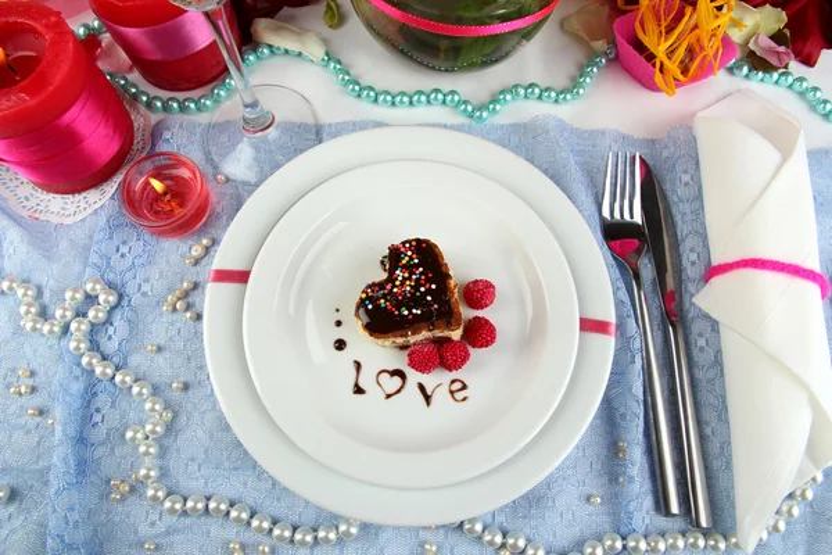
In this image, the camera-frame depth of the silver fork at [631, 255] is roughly 51.2 centimetres.
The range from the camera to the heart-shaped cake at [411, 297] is 48.0 centimetres.
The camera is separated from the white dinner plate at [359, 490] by 45.1 centimetres.
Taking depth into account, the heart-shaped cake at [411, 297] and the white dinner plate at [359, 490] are 10.8 centimetres apart.
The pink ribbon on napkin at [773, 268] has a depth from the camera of 47.5 centimetres.
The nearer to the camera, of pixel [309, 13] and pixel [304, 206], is pixel [304, 206].
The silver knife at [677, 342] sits 49.5 centimetres from the camera.
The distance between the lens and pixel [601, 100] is 56.4 centimetres.
